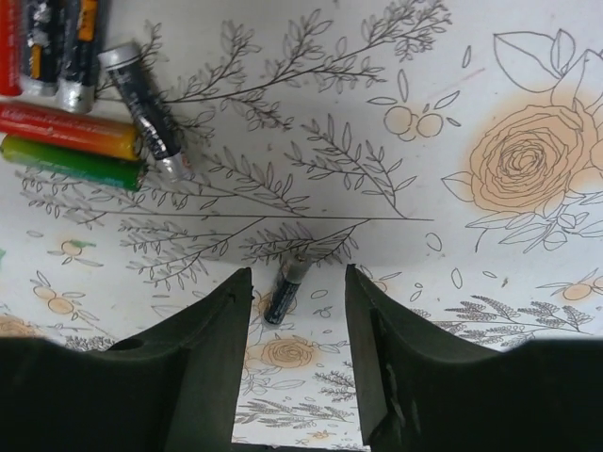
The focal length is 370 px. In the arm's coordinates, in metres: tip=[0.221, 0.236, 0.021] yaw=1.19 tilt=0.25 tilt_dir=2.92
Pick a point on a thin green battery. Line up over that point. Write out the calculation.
Thin green battery: at (95, 169)
Going straight down, the gripper lands at: (299, 266)
Gap right in the picture ≈ -0.066 m
Gap up in the picture ≈ 0.048 m
Picture right, in the arm's axes = (cos(yaw), sin(yaw)) = (cos(1.19), sin(1.19)) = (0.372, 0.928)
Picture up, in the arm's axes = (-sin(yaw), cos(yaw)) = (-0.928, 0.372)
Move = gap right × picture right + gap up × picture up = -0.066 × (0.372, 0.928) + 0.048 × (-0.928, 0.372) = (-0.069, -0.043) m
Target = tip + move = (0.221, 0.236) + (-0.069, -0.043) = (0.152, 0.193) m
Length of the move = √((-0.069)² + (-0.043)²) = 0.081 m
Lined up already (within 0.02 m)? 0.081 ≥ 0.02, so no
